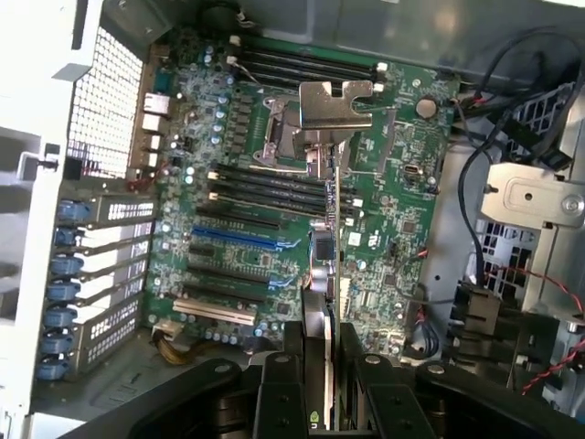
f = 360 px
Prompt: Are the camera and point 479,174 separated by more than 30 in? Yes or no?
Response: No.

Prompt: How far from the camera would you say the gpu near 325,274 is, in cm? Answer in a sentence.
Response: The distance between the lens and the gpu near 325,274 is 14.5 cm.

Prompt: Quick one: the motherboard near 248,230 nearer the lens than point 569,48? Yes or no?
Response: No.

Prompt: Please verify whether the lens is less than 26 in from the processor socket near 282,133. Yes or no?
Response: Yes.

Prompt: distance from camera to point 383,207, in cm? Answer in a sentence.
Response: The z-distance from the camera to point 383,207 is 37.1 cm.

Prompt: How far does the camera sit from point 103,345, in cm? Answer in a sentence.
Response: From the viewpoint of this photo, point 103,345 is 31.5 cm away.

